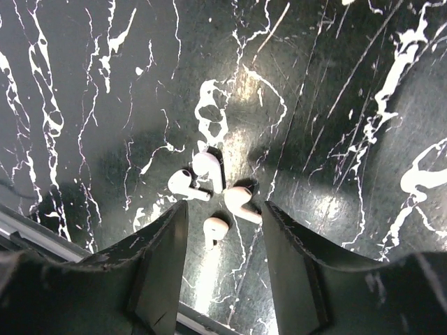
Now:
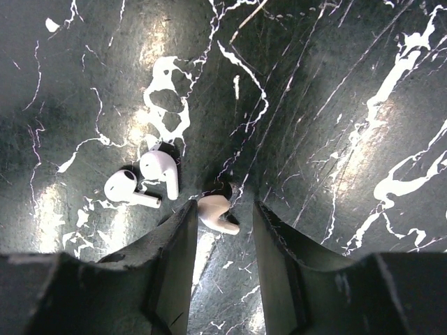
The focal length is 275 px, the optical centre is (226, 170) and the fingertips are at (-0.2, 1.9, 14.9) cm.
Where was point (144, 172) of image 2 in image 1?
[195, 169]
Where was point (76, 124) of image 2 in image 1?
[152, 137]
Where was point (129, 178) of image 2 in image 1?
[186, 175]
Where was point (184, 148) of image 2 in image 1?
[225, 150]
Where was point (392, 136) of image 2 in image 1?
[407, 126]
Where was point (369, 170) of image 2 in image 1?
[391, 162]
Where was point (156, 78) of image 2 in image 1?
[202, 97]
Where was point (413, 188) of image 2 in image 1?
[444, 179]
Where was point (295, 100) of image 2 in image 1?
[309, 102]
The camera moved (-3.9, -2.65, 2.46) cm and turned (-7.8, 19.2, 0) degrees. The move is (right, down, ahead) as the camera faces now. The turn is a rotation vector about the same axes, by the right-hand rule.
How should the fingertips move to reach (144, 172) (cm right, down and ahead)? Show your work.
Same point in image 1: (195, 169)
Lens distortion: small
Without the rotation = (195, 169) rotated by (7.8, -19.2, 0) degrees = (93, 129)
Disparity in x = 93 − 144 = -51 px
Pixels from centre = 93 − 226 = -133 px
Depth = (focal length × move right − pixels from centre × move ahead) ÷ disparity = (275 × (-3.9) − (-133) × 2.46) ÷ (-51) = (-1072.5 − (-327.18)) ÷ (-51) = -745.32 ÷ (-51) = 14.6 cm
Right of the camera = (x − centre x) × depth ÷ focal length = (144 − 226) × 14.6 ÷ 275 = -4.4 cm
Down from the camera = (y − centre y) × depth ÷ focal length = (172 − 170) × 14.6 ÷ 275 = 0.1 cm
Offset = (right, down, depth) − fingertips = (-4.4, 0.1, 14.6) − (-0.2, 1.9, 14.9) = (-4.2, -1.8, -0.3) cm
If I closed now, would that point be between the fingertips? maybe
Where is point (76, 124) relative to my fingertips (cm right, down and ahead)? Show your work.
Same point in image 1: (152, 137)
Lens distortion: small
Without the rotation = (152, 137) rotated by (7.8, -19.2, 0) degrees = (34, 89)
Disparity in x = 34 − 76 = -42 px
Pixels from centre = 34 − 226 = -192 px
Depth = (focal length × move right − pixels from centre × move ahead) ÷ disparity = (275 × (-3.9) − (-192) × 2.46) ÷ (-42) = (-1072.5 − (-472.32)) ÷ (-42) = -600.18 ÷ (-42) = 14.3 cm
Right of the camera = (x − centre x) × depth ÷ focal length = (76 − 226) × 14.3 ÷ 275 = -7.8 cm
Down from the camera = (y − centre y) × depth ÷ focal length = (124 − 170) × 14.3 ÷ 275 = -2.4 cm
Offset = (right, down, depth) − fingertips = (-7.8, -2.4, 14.3) − (-0.2, 1.9, 14.9) = (-7.6, -4.3, -0.6) cm
If I closed now, would that point be between the fingertips? no
